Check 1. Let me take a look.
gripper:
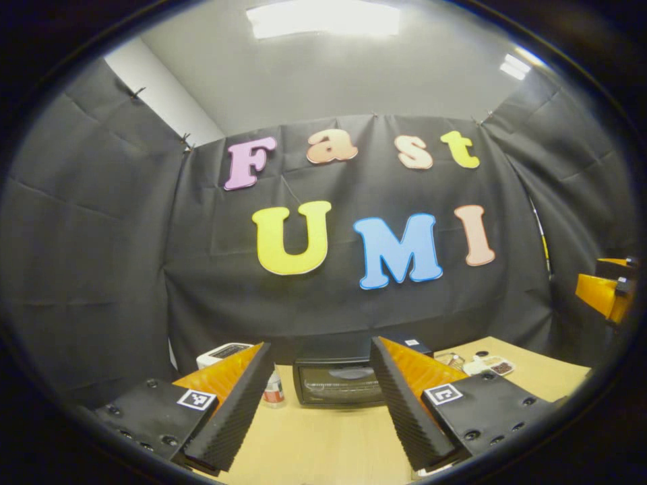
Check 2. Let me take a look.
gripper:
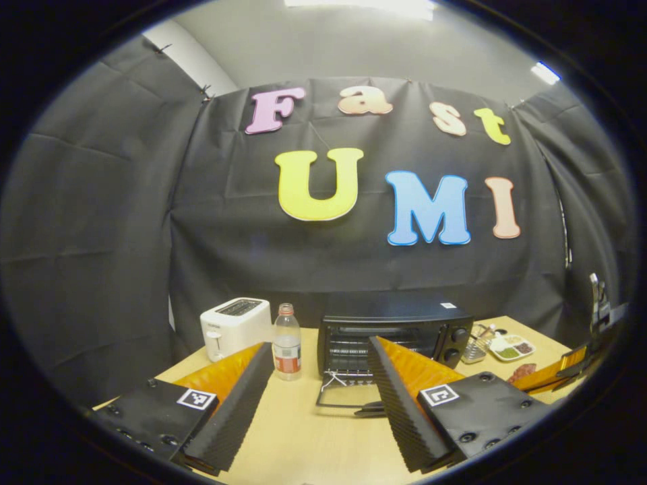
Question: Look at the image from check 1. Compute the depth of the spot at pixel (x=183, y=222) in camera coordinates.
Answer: Around 0.963 m.

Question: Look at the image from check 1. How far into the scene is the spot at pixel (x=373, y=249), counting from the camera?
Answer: 0.873 m from the camera.

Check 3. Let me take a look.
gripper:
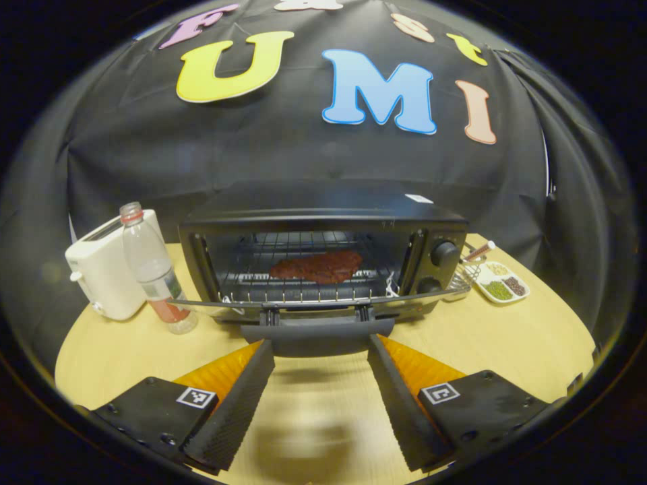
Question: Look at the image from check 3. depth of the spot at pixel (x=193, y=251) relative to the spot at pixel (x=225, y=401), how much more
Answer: 0.162 m.

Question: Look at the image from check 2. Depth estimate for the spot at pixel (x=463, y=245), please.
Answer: The spot at pixel (x=463, y=245) sits about 0.749 m away.

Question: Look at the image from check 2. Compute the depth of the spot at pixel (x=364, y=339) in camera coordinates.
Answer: Somewhere near 0.565 m.

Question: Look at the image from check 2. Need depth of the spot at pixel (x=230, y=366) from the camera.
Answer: Depth: 0.096 m.

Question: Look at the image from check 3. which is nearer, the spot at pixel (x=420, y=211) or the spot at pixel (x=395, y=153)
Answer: The spot at pixel (x=420, y=211), by the look of it.

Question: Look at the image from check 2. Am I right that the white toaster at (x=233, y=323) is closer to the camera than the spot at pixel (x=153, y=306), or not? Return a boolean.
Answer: true

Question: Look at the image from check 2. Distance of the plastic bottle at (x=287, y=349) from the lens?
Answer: The plastic bottle at (x=287, y=349) sits about 0.434 m away.

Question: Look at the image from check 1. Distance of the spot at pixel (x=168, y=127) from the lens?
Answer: Maybe 0.981 m.

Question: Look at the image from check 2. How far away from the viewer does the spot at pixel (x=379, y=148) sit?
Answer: 0.810 m or so.

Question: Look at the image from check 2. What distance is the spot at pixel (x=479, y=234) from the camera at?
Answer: Estimated at 0.743 m.

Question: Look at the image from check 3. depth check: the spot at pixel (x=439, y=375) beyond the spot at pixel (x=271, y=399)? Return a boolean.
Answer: false

